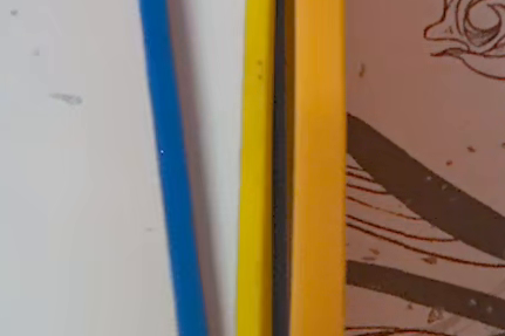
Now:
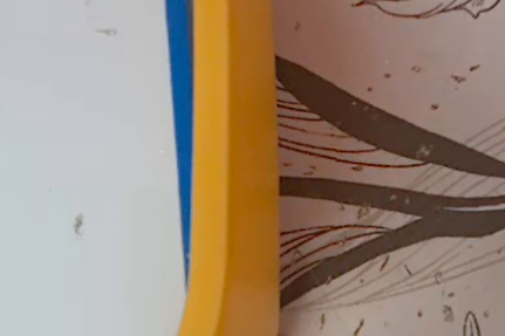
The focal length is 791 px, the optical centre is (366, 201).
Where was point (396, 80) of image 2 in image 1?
[483, 156]
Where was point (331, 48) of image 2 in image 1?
[403, 106]
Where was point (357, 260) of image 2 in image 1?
out of view
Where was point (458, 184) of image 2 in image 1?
out of view
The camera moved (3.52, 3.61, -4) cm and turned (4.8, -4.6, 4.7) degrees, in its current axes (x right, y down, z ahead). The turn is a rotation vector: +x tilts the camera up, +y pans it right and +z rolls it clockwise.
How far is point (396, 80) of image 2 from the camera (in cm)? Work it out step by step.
In image 1: (483, 156)
Lens distortion: small, but non-square pixels can throw off triangulation
Depth by eye ≈ 23.2 cm
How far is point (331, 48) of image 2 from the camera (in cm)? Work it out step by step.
In image 1: (403, 106)
Lens distortion: small, but non-square pixels can throw off triangulation
Depth by eye ≈ 24.1 cm
